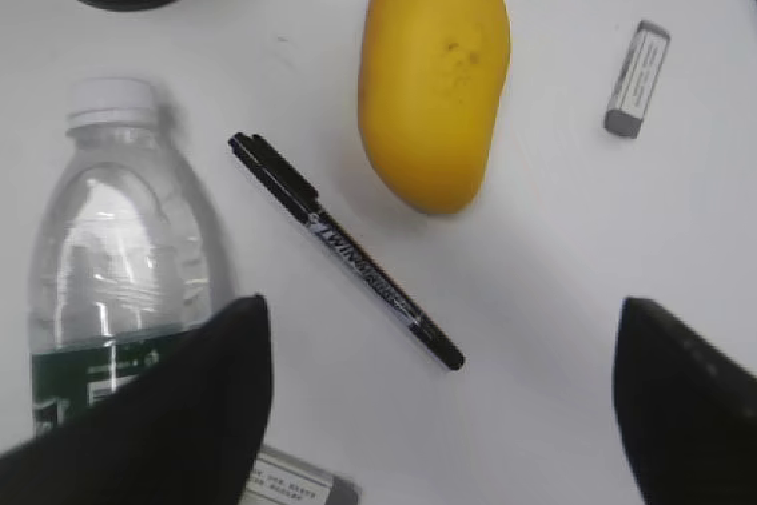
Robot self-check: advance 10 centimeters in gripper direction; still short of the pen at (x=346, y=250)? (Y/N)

Y

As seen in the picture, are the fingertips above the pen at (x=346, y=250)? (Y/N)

N

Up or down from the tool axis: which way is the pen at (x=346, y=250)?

Down

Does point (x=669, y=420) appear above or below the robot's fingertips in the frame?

Below

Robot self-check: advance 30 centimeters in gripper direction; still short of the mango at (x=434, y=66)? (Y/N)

N

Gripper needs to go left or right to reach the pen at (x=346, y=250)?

Left

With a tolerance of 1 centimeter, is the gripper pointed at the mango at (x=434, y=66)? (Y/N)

N

